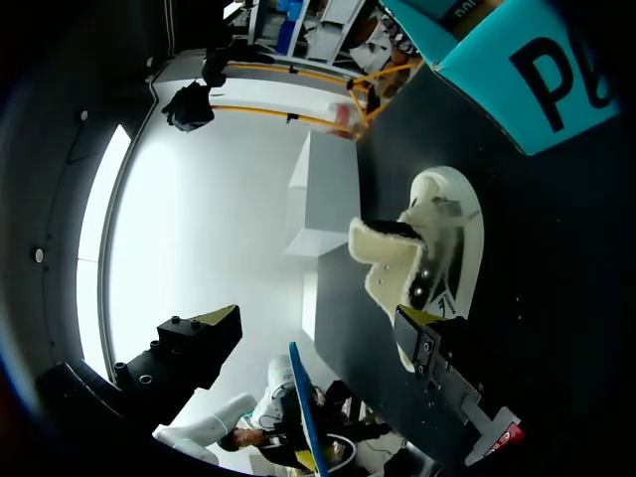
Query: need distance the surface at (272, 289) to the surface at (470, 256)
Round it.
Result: About 1.6 m
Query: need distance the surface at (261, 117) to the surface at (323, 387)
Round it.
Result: About 2.7 m
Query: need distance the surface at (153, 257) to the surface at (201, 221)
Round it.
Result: About 0.6 m
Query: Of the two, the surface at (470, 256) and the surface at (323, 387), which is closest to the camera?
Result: The surface at (470, 256)
